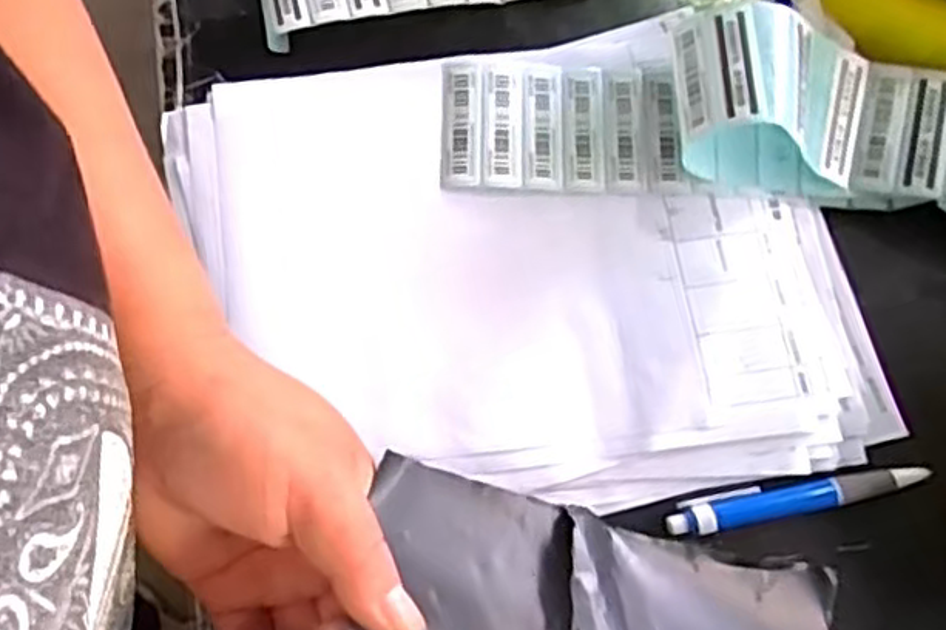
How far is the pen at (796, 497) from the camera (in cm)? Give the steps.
Opposite edges: (664, 527), (930, 470)
Physical size parallel to the image plane ~ 13.0 cm
Size in the image = sqrt((930 - 664)**2 + (527 - 470)**2) = 272 px
Focal length ~ 930 px
Depth = focal length * physical size / size in the image = 930 * 13.0 / 272 = 44.4 cm
